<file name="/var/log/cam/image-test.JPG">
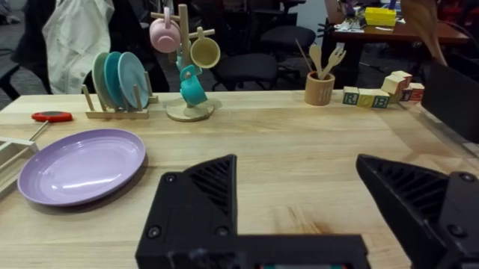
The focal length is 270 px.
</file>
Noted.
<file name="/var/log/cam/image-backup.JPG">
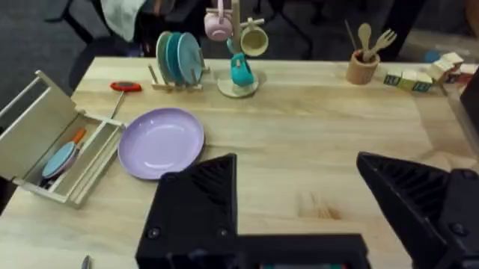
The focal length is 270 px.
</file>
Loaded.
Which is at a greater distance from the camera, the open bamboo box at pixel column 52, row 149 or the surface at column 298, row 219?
The open bamboo box at pixel column 52, row 149
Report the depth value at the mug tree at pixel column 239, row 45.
0.577 m
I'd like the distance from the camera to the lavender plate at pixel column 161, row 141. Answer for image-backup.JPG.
0.572 m
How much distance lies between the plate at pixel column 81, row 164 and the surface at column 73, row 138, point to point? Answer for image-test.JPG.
0.061 m
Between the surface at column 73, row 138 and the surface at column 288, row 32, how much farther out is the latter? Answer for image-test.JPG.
1.752 m
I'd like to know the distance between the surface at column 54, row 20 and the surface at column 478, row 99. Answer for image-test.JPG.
1.546 m
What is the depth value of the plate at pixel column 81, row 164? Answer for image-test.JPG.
0.440 m
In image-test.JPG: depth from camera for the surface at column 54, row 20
1.254 m
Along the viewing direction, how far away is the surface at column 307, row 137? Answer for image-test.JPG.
0.506 m
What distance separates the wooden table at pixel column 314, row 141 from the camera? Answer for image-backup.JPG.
0.555 m
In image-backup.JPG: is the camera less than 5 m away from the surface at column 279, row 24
Yes
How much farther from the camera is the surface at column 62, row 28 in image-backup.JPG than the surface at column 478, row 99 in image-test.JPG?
1.962 m
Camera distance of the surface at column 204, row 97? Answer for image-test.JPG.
0.534 m
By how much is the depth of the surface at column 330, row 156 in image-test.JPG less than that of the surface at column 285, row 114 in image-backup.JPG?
0.137 m
